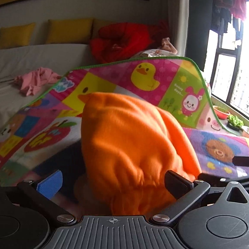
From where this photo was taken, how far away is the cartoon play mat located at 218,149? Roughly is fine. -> 0.35 m
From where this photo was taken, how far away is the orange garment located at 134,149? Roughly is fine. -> 0.21 m
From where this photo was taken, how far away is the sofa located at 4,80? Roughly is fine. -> 0.98 m
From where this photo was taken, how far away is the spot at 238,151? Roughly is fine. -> 0.35 m
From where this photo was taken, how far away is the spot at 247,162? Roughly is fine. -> 0.22 m
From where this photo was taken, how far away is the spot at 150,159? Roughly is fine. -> 0.19 m
